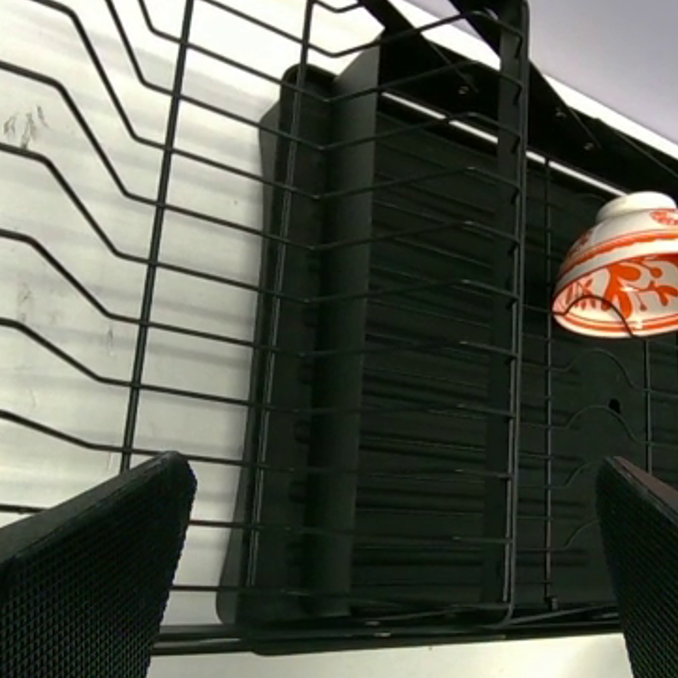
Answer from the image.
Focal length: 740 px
How much does the wrist need to advance for the fingertips to be even with the pink patterned bowl at (662,293)? Roughly is fine. Don't use digits.
Answer: two hundred seventy-three millimetres
Relative to the TCP, is the pink patterned bowl at (662,293) off to the right? Write 1 for yes and 0 for no.
Answer: 1
